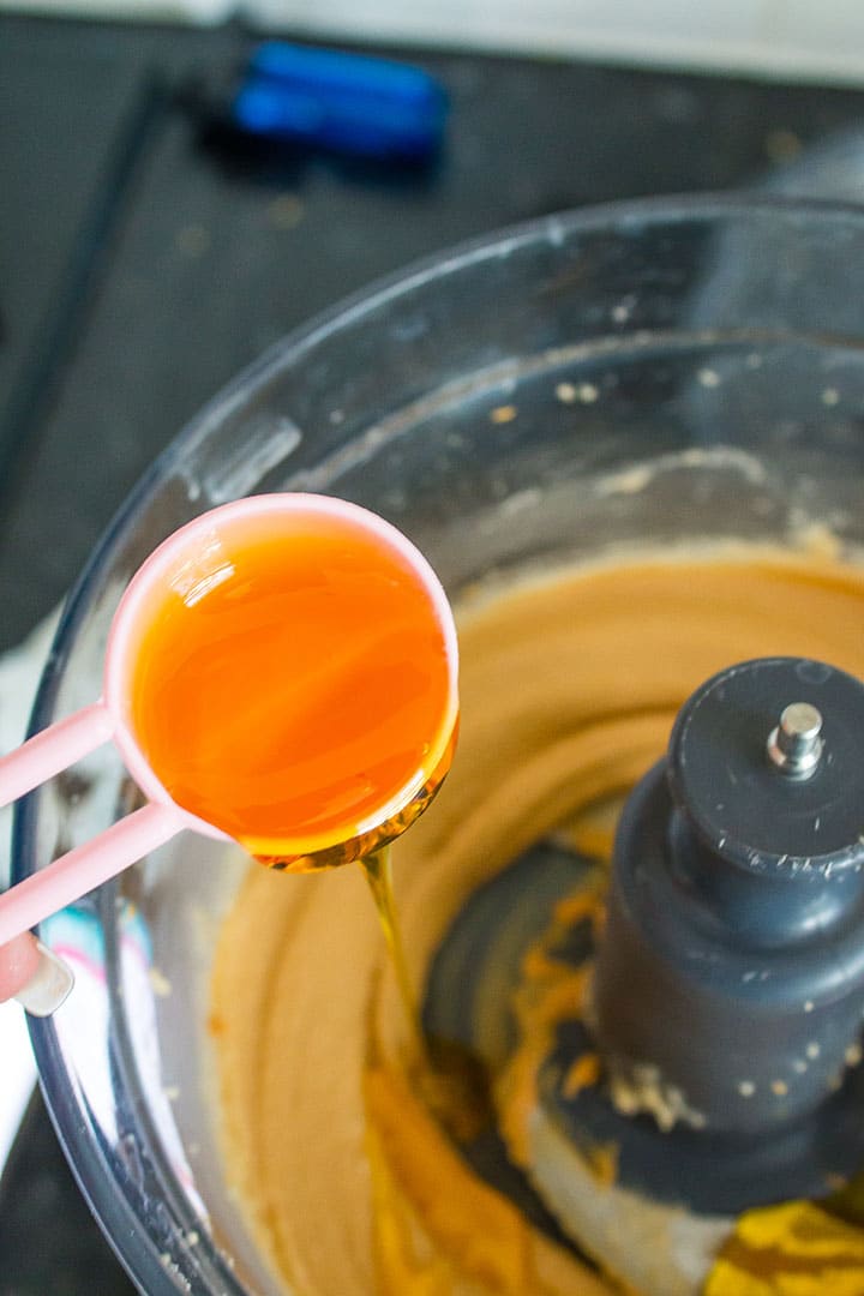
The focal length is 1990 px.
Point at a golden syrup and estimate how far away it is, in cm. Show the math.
Position in the image: (298, 693)
Edge pixels: (270, 523), (329, 865)
Size in pixels = sqrt((329 - 270)^2 + (865 - 523)^2) = 347 px
True size: about 5.7 cm
Distance = focal length * true size / size in pixels = 1990 * 5.7 / 347 = 32.7 cm
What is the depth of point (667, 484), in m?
0.426
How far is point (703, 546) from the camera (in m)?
0.430
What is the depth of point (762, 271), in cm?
39.5
